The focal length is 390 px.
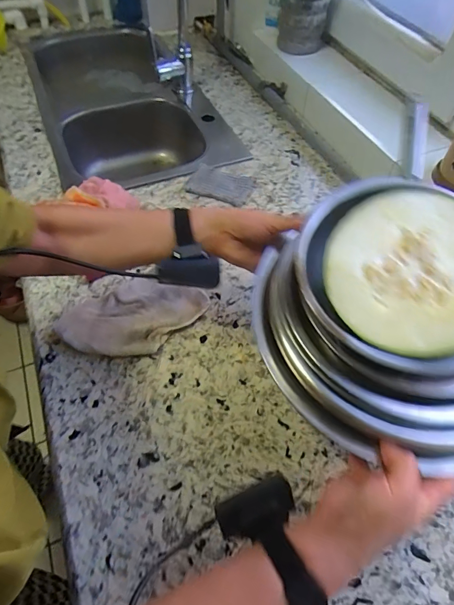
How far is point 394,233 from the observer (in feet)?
1.125

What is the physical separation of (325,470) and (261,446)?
76 millimetres

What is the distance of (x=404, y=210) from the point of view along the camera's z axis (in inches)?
13.57

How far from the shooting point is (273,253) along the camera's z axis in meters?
0.463

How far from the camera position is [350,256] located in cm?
34.7

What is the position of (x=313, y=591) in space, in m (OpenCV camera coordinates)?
(0.062, 0.206, 0.278)

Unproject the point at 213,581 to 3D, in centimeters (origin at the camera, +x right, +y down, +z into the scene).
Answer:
(-1.0, 21.1, 29.4)

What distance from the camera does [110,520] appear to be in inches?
16.39

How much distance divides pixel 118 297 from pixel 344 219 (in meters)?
0.343

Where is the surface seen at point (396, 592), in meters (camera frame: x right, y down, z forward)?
(0.167, 0.286, 0.384)

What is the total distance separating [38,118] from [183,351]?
66.7 cm

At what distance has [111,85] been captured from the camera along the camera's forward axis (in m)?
1.031

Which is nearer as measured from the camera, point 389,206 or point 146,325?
point 389,206

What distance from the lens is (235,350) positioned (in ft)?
1.766

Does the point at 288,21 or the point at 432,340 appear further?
the point at 288,21

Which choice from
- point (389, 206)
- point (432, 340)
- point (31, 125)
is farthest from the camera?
point (31, 125)

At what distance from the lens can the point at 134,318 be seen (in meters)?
0.550

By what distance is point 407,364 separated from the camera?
0.320 m

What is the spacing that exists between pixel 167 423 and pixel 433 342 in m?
0.312

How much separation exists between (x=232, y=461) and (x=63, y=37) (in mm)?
1259

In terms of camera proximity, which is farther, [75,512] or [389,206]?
[75,512]

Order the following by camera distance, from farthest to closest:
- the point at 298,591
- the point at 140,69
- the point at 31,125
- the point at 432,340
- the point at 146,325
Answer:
the point at 140,69, the point at 31,125, the point at 146,325, the point at 432,340, the point at 298,591

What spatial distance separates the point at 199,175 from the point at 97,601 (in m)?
0.656
